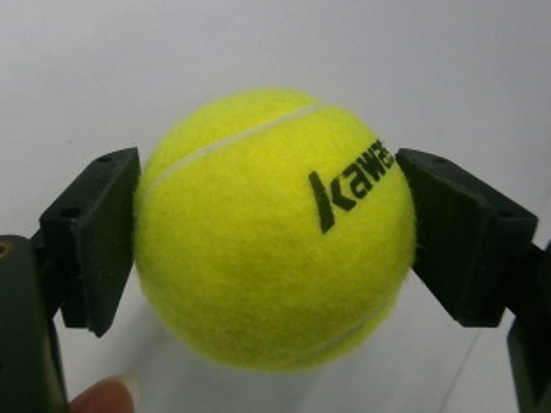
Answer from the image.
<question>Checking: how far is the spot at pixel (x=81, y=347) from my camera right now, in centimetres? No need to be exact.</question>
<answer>13 cm.</answer>
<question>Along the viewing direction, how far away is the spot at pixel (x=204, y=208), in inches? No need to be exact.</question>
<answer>3 in.</answer>
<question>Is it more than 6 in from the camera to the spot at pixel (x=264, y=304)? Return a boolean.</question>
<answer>False</answer>
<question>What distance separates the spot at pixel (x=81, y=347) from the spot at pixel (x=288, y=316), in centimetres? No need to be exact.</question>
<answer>9 cm.</answer>
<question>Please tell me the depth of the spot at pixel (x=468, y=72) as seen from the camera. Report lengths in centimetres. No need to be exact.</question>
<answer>23 cm.</answer>
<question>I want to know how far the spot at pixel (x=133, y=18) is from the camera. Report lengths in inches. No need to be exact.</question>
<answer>8 in.</answer>
